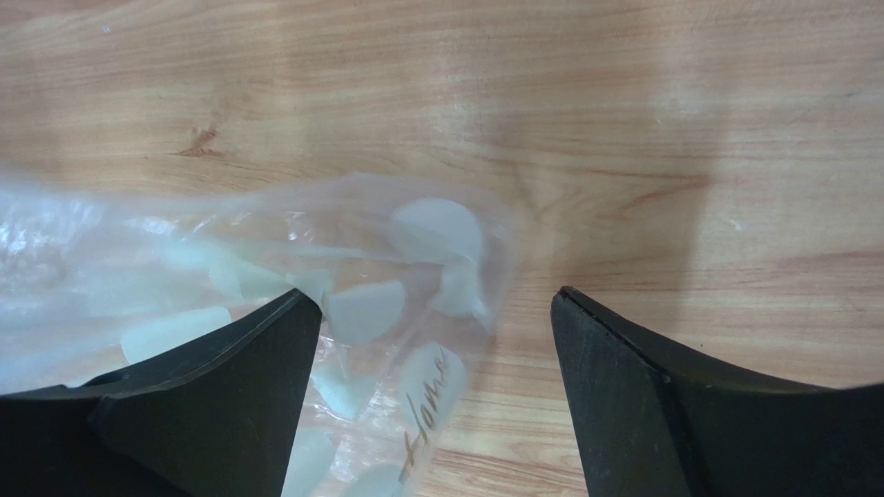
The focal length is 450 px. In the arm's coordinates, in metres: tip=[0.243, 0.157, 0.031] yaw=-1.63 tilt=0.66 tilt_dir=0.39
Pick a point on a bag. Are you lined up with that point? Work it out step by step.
Bag: pixel (133, 273)
Where the gripper would land if lowered vertically: (450, 279)
Error right in the image ≈ -0.164 m
Error up in the image ≈ -0.015 m
Image right, in the arm's axes = (cos(yaw), sin(yaw)) = (cos(-1.63), sin(-1.63)) = (-0.059, -0.998)
Image up, in the arm's axes = (-sin(yaw), cos(yaw)) = (0.998, -0.059)
Move = error right · image right + error up · image up = -0.164 · (-0.059, -0.998) + (-0.015) · (0.998, -0.059) = (-0.005, 0.165) m
New position = tip + move = (0.243, 0.157) + (-0.005, 0.165) = (0.238, 0.322) m
Distance to move = √((-0.005)² + 0.165²) = 0.165 m
Lined up (within 0.02 m)? 0.165 ≥ 0.02, so no
